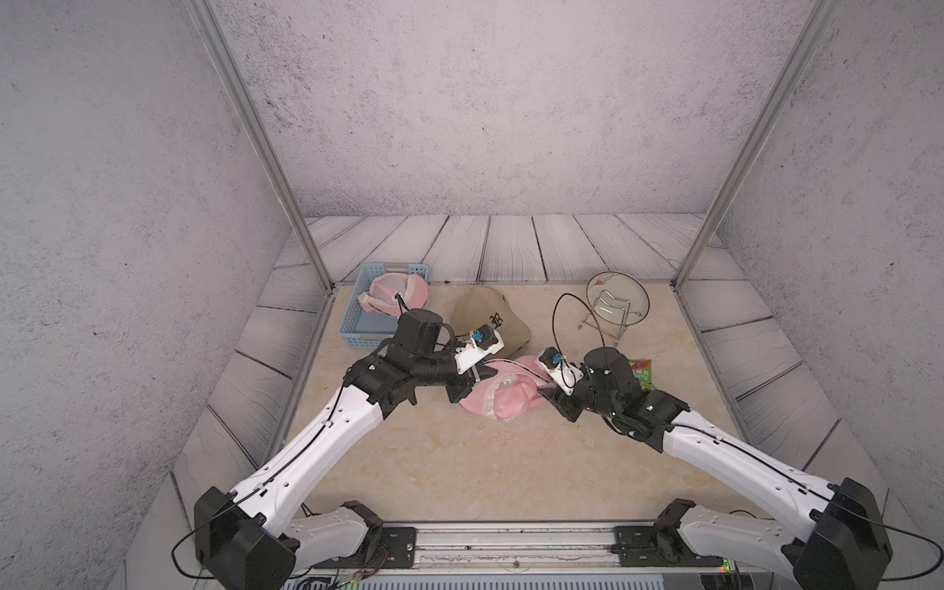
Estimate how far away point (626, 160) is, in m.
0.956
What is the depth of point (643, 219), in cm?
109.0
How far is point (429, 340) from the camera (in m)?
0.578
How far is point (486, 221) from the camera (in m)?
1.091
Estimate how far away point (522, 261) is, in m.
1.203
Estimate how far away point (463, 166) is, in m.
0.971
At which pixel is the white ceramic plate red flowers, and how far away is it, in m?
(617, 299), 1.013 m
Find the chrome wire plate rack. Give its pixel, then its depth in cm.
(610, 315), 109.2 cm
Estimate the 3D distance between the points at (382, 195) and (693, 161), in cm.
83.0
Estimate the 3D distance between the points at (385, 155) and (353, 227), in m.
0.259
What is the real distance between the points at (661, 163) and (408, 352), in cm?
82.9
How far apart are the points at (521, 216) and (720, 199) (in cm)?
54.1
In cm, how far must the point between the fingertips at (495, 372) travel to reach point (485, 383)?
3.0
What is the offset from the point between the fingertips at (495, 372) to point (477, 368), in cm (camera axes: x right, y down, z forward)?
-3.5, -1.8, -7.0
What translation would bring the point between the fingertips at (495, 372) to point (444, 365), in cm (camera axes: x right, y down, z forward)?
-8.9, -2.7, -8.9
